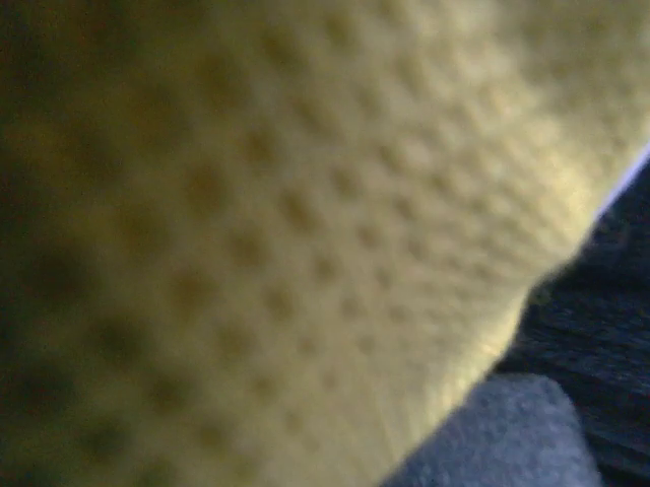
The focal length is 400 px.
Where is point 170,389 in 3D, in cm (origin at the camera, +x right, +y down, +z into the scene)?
(-0.8, 0.7, 2.0)

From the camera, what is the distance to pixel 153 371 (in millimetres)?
20

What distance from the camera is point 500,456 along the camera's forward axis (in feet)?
0.095

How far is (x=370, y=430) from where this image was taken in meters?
0.024

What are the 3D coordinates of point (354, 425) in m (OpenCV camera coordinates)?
(0.002, 0.011, 0.024)

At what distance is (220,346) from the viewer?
21 mm

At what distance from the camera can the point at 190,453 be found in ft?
0.070

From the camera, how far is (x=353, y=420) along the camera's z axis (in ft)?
0.077

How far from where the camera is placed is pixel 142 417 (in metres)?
0.020

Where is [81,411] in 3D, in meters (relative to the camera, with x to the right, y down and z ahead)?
(-0.012, 0.008, 0.020)

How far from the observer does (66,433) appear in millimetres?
20

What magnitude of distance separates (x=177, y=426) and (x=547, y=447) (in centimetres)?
2.6

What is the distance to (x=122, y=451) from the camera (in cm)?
2.0
